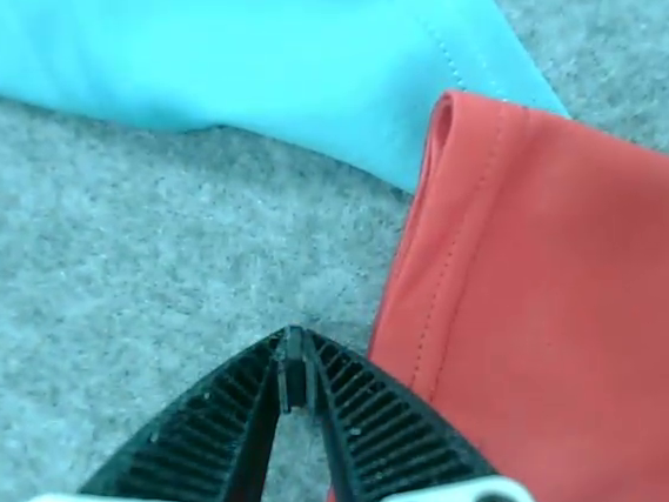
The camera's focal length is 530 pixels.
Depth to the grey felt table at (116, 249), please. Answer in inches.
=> about 4.9 in
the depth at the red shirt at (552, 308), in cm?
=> about 12.5 cm
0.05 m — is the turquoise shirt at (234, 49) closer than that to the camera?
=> no
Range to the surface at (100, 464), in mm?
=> about 129 mm
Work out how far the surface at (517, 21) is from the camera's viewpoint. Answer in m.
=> about 0.126 m
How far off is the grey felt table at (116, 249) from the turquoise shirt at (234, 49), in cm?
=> about 5.3 cm
